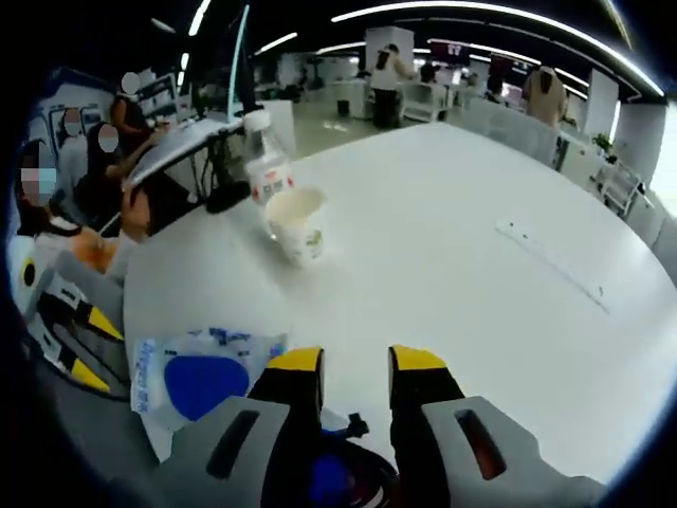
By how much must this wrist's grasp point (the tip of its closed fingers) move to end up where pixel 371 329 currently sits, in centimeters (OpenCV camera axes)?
(1.2, 2.4, 8.1)

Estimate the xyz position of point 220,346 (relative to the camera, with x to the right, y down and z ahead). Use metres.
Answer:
(-0.132, 0.102, 0.189)

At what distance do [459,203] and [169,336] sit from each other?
1.585ft

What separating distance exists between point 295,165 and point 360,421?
0.51 meters

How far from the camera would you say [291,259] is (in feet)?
0.87

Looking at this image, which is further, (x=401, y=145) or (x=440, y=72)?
(x=440, y=72)

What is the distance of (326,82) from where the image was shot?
3616 millimetres

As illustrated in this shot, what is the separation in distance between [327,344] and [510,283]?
0.770ft

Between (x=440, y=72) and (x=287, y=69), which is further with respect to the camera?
(x=287, y=69)

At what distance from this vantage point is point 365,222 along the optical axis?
327mm

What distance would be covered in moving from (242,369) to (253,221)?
24.1 cm

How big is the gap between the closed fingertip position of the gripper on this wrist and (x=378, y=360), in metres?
0.08

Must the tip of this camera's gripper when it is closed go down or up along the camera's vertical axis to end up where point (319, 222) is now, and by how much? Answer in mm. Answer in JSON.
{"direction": "up", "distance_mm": 82}

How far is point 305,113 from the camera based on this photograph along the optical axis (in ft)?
12.62

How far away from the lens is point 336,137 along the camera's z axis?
9.248 ft

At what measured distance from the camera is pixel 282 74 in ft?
11.32

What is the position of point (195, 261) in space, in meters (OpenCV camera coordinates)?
(-0.233, 0.021, 0.284)

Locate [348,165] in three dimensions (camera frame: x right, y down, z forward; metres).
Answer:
(0.001, -0.183, 0.473)

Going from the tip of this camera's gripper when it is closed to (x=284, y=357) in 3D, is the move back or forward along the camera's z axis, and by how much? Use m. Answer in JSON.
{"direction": "back", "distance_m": 0.040}

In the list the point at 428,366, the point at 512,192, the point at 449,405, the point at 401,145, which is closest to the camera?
the point at 449,405

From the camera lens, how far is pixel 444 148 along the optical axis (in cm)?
55.9

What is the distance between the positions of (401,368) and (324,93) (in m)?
4.86

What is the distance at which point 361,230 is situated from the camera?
1.034ft

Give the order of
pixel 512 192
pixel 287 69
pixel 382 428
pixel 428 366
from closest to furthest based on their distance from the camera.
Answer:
pixel 428 366
pixel 382 428
pixel 512 192
pixel 287 69

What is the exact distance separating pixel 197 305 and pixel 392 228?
286mm

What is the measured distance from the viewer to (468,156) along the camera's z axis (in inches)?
20.77
